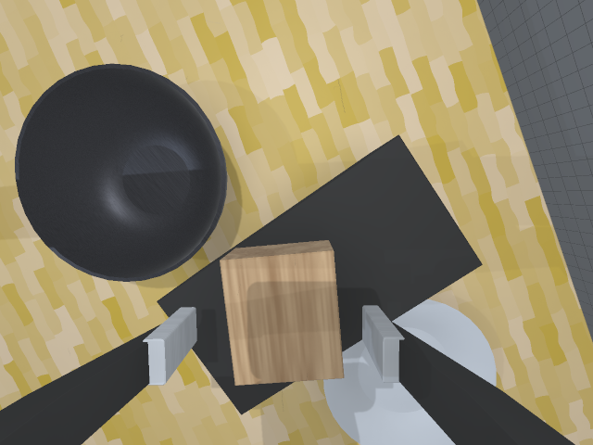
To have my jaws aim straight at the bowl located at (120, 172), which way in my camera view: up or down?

Up

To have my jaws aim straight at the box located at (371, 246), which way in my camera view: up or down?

Up

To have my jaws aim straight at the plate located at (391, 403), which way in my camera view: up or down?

Down

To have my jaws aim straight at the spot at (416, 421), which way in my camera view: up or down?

Down

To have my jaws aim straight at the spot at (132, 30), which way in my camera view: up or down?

Up

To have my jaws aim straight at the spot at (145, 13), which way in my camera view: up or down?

Up

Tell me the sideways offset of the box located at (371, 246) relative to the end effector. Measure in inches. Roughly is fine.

Right 2 inches

